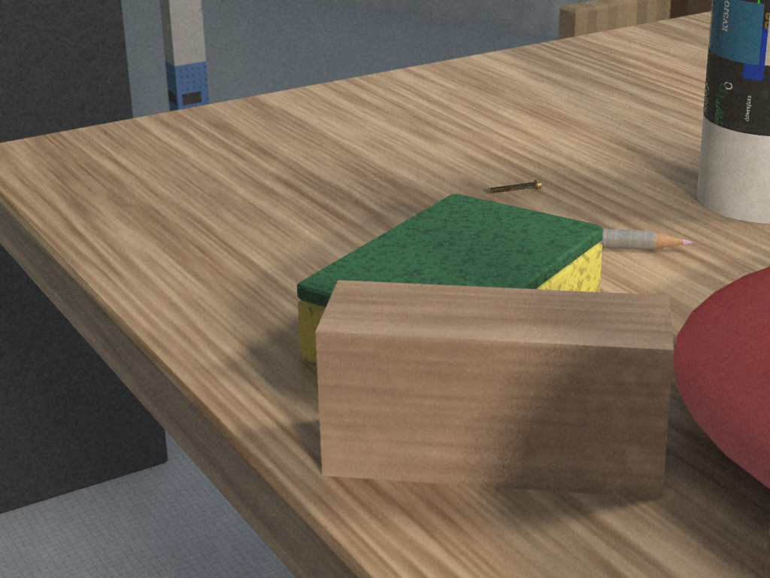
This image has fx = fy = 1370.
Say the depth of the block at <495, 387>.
0.404 m
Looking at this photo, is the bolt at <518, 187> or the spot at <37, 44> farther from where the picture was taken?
the spot at <37, 44>
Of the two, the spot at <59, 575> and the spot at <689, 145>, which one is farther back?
the spot at <59, 575>
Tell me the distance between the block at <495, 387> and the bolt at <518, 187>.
0.253 m
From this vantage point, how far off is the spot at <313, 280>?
0.484 m
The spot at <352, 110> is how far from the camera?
0.765 m
